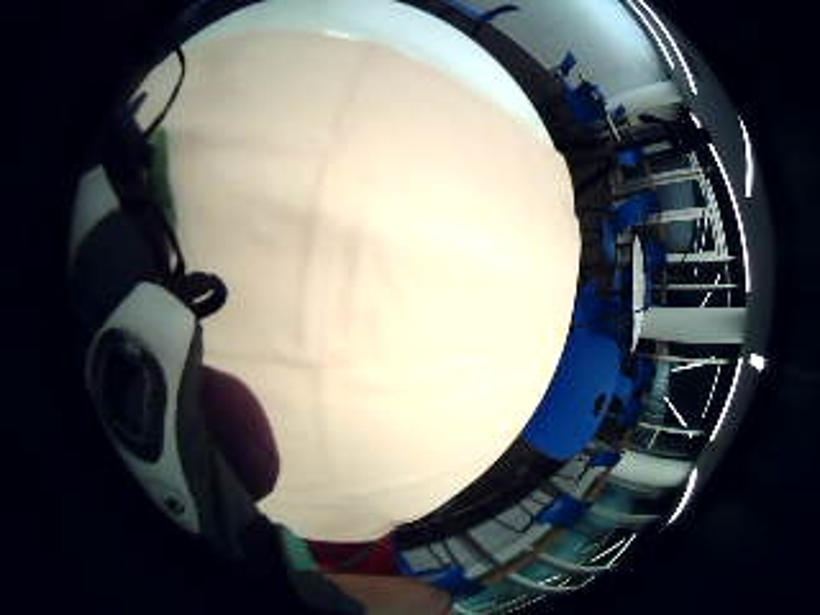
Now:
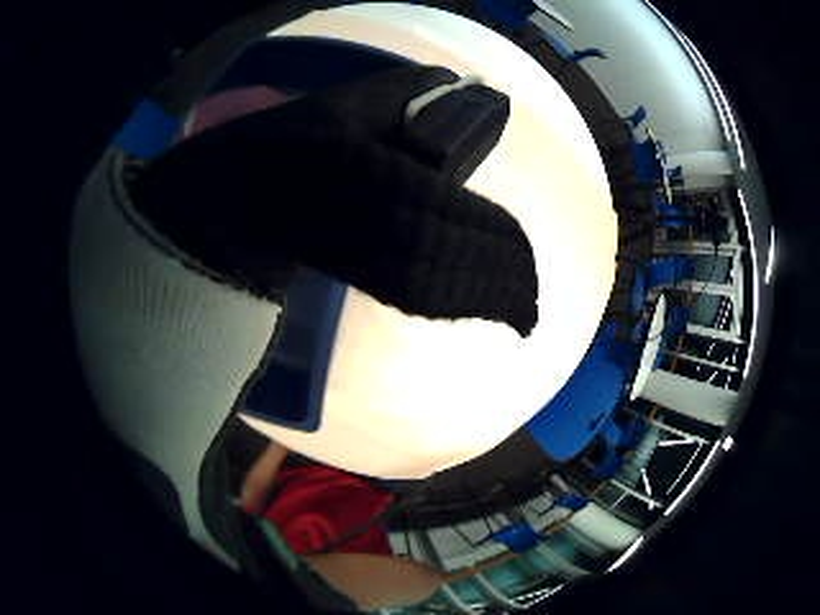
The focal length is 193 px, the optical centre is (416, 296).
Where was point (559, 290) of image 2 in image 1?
[511, 282]
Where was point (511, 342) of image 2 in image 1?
[438, 394]
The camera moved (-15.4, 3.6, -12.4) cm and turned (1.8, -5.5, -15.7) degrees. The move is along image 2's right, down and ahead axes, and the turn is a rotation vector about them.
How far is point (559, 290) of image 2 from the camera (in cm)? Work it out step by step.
Match in image 1: (511, 282)
Lens distortion: too large to triangulate
Depth by eye ~ 33.7 cm
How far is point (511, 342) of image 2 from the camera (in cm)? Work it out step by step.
Match in image 1: (438, 394)
Lens distortion: too large to triangulate
Depth by eye ~ 31.2 cm
